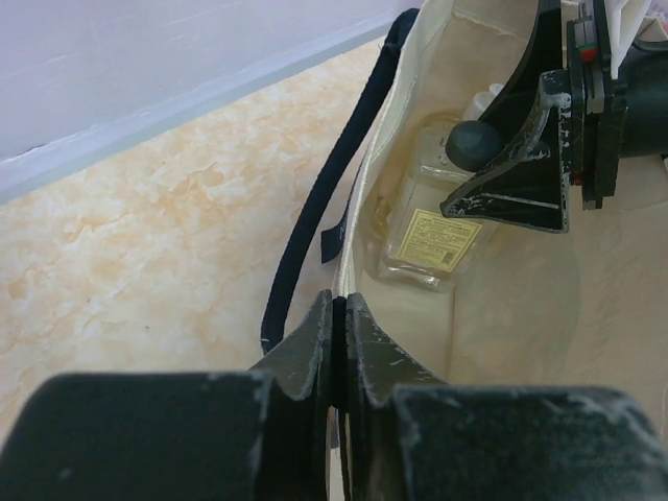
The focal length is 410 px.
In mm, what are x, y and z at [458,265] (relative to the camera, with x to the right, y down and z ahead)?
(102, 12, 348)

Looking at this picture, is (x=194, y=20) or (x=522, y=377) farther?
(x=194, y=20)

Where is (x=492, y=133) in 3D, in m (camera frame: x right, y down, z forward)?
(0.102, -0.079, 0.272)

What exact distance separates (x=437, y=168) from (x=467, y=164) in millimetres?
25

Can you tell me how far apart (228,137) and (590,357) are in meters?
0.408

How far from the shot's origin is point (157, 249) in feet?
1.284

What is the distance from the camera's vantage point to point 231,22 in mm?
458

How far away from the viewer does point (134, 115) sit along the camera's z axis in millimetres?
456

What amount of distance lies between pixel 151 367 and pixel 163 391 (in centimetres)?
35.2

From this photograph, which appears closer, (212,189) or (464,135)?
(464,135)

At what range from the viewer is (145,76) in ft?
1.432

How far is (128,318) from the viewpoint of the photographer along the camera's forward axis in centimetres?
35.8

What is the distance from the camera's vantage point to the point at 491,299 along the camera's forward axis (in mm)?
339

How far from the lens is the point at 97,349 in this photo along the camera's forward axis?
1.123 feet

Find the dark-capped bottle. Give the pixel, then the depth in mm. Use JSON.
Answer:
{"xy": [428, 235], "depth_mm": 328}

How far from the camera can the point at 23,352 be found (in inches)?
13.06

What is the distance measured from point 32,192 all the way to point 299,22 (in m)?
0.369

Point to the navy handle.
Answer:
[313,219]

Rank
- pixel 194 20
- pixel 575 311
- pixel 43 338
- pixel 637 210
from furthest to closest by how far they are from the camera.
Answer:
pixel 194 20
pixel 43 338
pixel 575 311
pixel 637 210
